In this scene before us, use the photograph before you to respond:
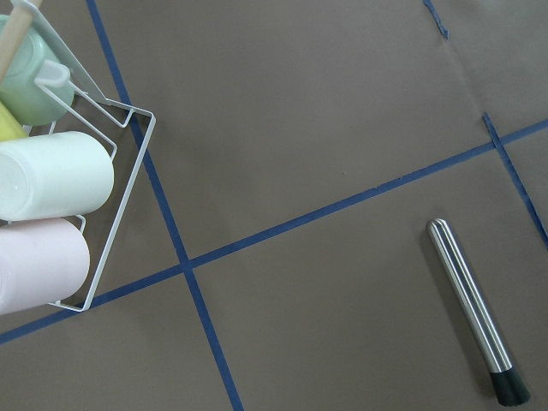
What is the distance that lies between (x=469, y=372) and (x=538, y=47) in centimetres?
41.7

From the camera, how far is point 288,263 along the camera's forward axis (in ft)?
1.459

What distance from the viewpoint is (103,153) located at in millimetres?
349

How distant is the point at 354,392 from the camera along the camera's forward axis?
42.6 centimetres

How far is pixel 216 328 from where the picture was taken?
42.8 centimetres

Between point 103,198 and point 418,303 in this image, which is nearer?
point 103,198

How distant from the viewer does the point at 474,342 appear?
44.3 centimetres

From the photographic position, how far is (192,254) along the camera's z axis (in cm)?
44.0

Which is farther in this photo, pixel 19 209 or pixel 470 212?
pixel 470 212

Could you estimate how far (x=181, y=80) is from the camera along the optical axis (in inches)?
18.63

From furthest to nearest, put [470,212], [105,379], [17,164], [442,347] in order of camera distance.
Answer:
[470,212]
[442,347]
[105,379]
[17,164]

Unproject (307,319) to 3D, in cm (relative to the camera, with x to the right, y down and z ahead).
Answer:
(3.6, 12.2, 43.5)

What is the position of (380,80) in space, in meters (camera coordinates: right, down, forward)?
(0.131, -0.157, 0.490)

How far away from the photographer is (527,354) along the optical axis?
17.48 inches

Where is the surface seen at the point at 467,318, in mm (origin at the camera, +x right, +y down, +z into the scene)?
(213, 122, 438)

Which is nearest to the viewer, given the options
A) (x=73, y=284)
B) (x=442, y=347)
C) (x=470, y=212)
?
(x=73, y=284)

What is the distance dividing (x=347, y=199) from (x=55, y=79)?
310 millimetres

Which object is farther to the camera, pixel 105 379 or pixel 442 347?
pixel 442 347

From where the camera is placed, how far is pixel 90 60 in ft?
1.541

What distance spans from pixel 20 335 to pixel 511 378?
1.703 feet

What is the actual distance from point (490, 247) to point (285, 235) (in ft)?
0.784

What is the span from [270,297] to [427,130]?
274mm

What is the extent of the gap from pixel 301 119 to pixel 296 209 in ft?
0.357
